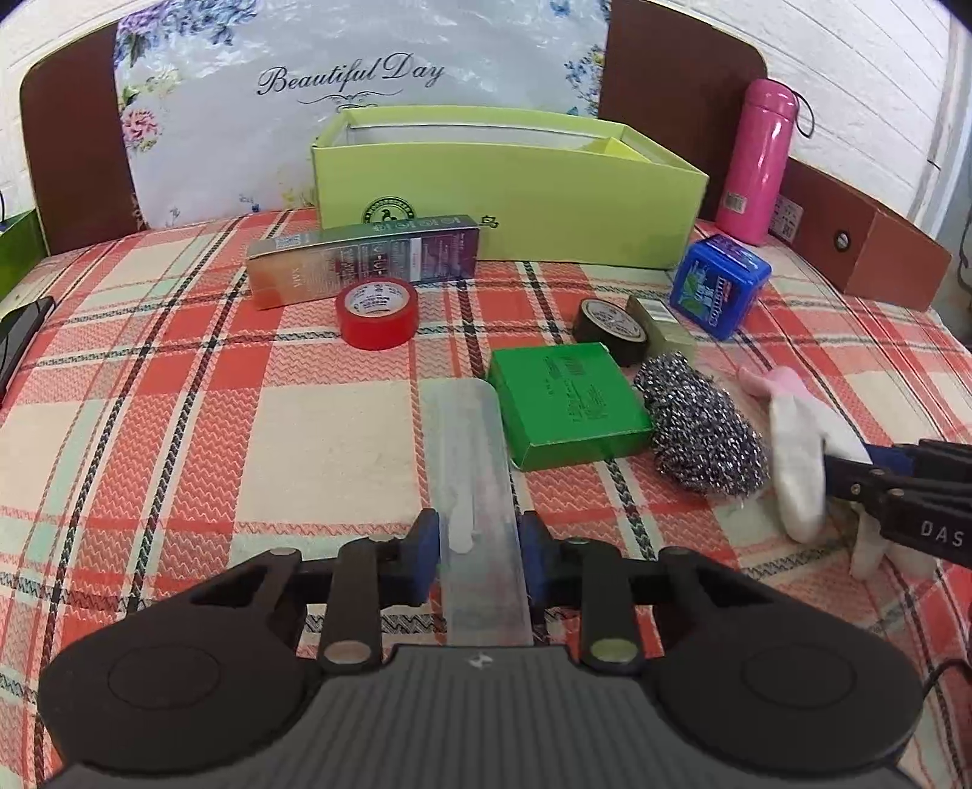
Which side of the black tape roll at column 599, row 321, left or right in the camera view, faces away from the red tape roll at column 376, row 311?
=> Right
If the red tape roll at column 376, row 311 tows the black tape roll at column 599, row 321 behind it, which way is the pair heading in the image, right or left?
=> Left
